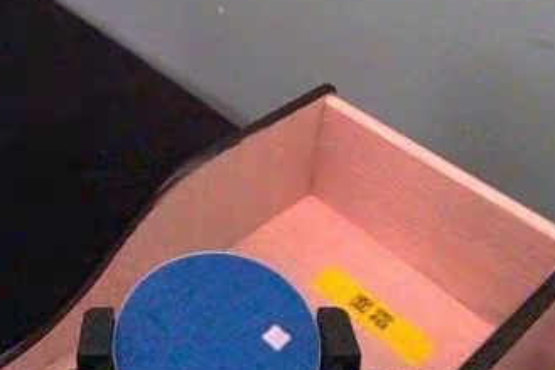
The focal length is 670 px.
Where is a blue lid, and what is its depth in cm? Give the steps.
Position in the image: (216, 342)
Edge pixels: (115, 348), (317, 348)
Size in pixels = 317 − 115 = 202 px
True size ≈ 4.6 cm
Distance from the camera = focal length × true size / size in pixels = 670 × 4.6 / 202 = 15.3 cm
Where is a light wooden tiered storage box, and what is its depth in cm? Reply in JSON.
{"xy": [321, 191], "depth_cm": 29.5}
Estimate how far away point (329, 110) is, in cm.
26.9
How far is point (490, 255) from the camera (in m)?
0.232
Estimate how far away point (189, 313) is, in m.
0.155
